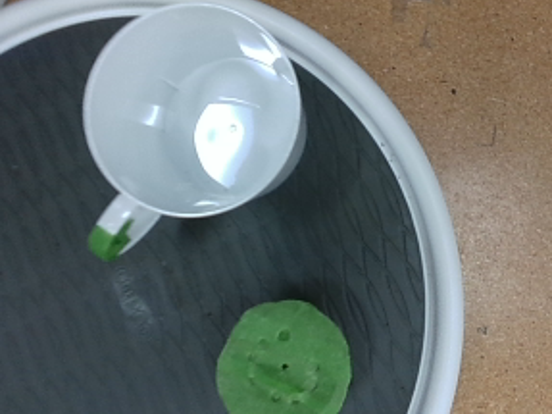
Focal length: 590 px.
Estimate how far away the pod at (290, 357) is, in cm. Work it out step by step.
Real span ≈ 5.1 cm
Opposite edges: (220, 357), (349, 357)
Span in the image = 349 - 220 = 129 px
Distance = focal length · real span / span in the image = 590 · 5.1 / 129 = 23.3 cm
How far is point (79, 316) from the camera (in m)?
0.28
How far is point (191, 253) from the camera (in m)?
0.28
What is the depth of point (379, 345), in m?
0.27
